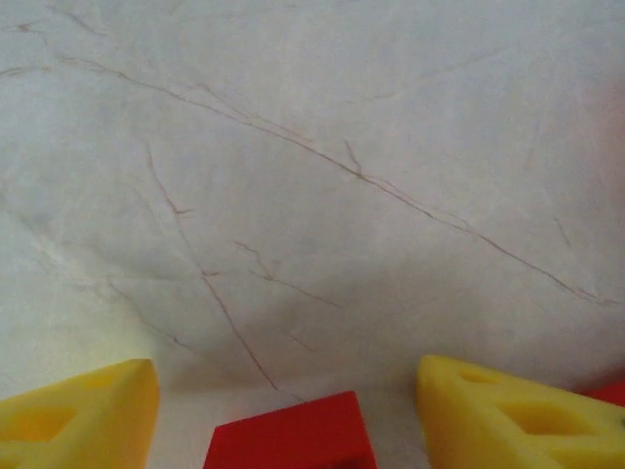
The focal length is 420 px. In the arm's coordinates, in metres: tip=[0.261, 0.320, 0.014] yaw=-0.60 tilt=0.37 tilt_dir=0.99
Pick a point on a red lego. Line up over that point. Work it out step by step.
Red lego: pixel (290, 438)
Where the gripper would land: (284, 376)
Offset right in the picture ≈ 0.001 m
Offset up in the picture ≈ -0.005 m
Picture right, in the arm's axes = (cos(yaw), sin(yaw)) = (cos(-0.60), sin(-0.60)) = (0.825, -0.565)
Picture up, in the arm's axes = (-sin(yaw), cos(yaw)) = (0.565, 0.825)
Move = offset right · picture right + offset up · picture up = 0.001 · (0.825, -0.565) + (-0.005) · (0.565, 0.825) = (-0.002, -0.005) m
Target = tip + move = (0.261, 0.320) + (-0.002, -0.005) = (0.259, 0.315) m
Length of the move = √((-0.002)² + (-0.005)²) = 0.005 m
Lined up already (within 0.02 m)? 0.005 < 0.02, so yes
